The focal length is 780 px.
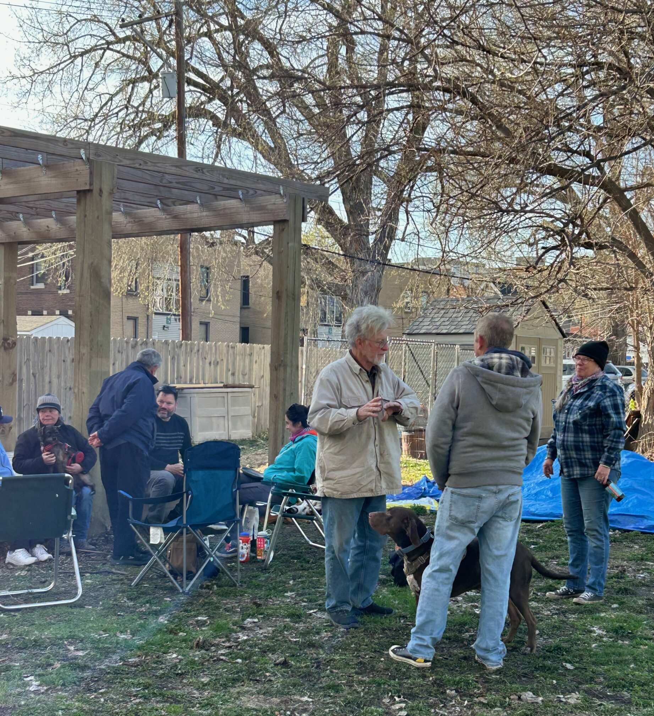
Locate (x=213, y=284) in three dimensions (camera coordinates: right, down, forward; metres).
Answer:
(-3.15, -2.03, 21.56)

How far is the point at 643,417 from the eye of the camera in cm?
1094

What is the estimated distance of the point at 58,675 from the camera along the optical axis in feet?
12.1

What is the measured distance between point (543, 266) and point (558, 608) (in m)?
5.67

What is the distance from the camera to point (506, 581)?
381 centimetres

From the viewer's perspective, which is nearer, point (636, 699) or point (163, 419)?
point (636, 699)

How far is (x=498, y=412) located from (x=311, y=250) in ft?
47.2

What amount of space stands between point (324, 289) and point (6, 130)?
49.1 ft

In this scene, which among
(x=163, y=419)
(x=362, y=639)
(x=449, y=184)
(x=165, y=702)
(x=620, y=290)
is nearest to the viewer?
(x=165, y=702)

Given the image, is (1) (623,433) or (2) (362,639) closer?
(2) (362,639)

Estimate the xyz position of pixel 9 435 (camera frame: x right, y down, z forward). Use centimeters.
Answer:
(-374, 92, 918)

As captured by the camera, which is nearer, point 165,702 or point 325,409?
point 165,702

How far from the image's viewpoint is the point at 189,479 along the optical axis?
5332 millimetres

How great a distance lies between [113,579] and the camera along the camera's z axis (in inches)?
219

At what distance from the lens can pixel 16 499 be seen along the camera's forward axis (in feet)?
16.4

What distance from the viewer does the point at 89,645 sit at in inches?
164

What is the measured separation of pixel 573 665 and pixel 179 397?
10.2m

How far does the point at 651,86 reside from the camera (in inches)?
287

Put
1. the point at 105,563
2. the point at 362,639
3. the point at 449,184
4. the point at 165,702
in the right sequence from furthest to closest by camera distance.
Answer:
the point at 449,184
the point at 105,563
the point at 362,639
the point at 165,702

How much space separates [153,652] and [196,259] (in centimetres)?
1454

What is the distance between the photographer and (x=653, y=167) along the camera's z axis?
9820 mm

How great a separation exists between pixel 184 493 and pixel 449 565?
2.24 metres

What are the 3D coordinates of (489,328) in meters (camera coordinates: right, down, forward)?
(0.79, -0.14, 3.80)
